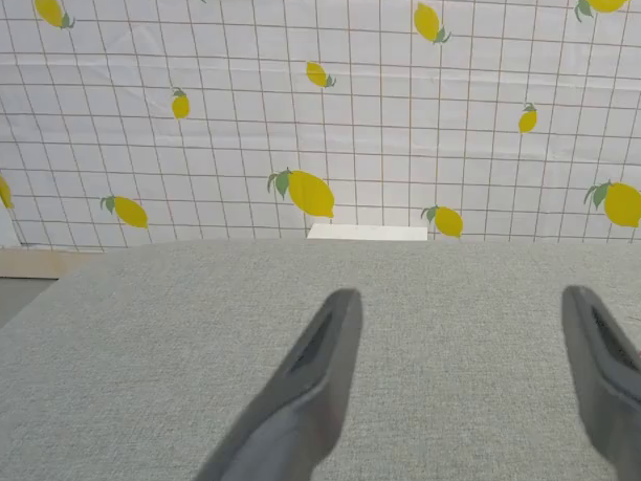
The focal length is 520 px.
- What depth does the camera see the spot at column 533, row 375 at, in cm?
- 27.0 cm
- Give me the depth of the spot at column 265, row 259. Give it in cm.
- 44.6 cm
- Checking: how far is the spot at column 178, row 182 from my camera right now, in cm?
- 101.8 cm
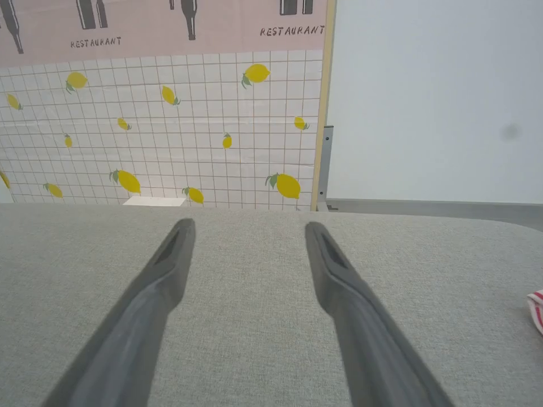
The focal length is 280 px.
- What depth does the camera see the spot at column 425, row 287 at, in cm?
- 30.2 cm
- Give me the depth of the spot at column 512, row 48. Give it in cm.
- 91.1 cm
- Checking: how far is the spot at column 270, row 323 from my camera right now, in cm?
- 25.2 cm
